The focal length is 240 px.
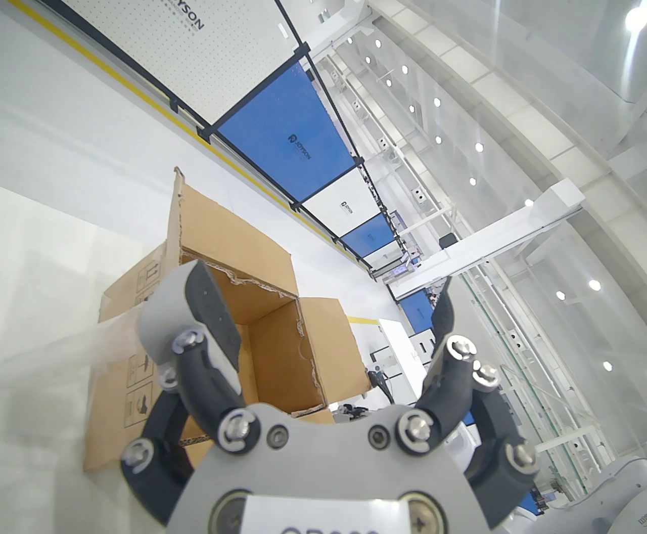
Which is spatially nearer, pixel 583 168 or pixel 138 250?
pixel 138 250

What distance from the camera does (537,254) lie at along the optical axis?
19.526 feet

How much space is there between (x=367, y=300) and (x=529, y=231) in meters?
3.60

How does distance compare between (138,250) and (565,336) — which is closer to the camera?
(138,250)

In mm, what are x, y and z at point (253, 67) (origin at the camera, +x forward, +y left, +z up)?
(1823, 581, 1578)

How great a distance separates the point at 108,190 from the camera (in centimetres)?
110.4

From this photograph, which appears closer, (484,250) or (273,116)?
(273,116)

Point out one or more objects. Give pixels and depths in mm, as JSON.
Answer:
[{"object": "box", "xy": [263, 253], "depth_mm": 511}]

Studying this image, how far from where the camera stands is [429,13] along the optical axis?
5.41m

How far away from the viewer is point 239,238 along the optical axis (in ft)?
1.50

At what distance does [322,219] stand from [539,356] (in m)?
6.81

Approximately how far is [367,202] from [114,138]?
121.96 inches

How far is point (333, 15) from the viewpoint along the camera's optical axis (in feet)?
17.73

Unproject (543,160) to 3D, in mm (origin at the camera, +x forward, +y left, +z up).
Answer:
(4682, -4453, 2208)

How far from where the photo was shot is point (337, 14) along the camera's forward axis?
539.6 cm

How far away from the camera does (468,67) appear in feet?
16.95

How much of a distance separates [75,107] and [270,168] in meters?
1.71

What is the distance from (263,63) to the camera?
71.77 inches
